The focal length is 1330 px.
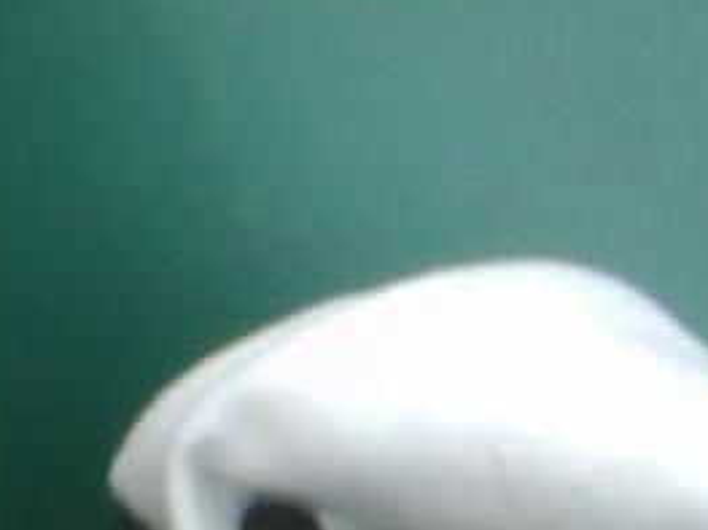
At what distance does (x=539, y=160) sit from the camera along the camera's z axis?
154 mm

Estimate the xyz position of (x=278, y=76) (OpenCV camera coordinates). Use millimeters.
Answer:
(-9, -22, 155)

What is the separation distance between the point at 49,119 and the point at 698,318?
0.253 ft

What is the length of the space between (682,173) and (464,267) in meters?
0.027

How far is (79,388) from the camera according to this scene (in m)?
0.151

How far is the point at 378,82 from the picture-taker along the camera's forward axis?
0.155 m

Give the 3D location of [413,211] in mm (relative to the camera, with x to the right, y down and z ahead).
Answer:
(7, -6, 154)

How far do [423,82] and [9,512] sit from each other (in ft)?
0.226

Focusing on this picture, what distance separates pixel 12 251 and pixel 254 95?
34 millimetres

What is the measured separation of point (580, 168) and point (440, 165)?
0.016 metres

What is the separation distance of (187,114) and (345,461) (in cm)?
5.1

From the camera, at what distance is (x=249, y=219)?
15.4 centimetres

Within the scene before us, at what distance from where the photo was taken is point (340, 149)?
0.507 feet

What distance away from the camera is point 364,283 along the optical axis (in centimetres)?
15.3

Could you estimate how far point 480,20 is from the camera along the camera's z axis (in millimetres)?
156

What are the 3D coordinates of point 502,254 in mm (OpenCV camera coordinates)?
(17, -1, 154)

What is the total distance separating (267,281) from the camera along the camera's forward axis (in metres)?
0.153

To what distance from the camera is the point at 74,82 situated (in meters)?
0.155
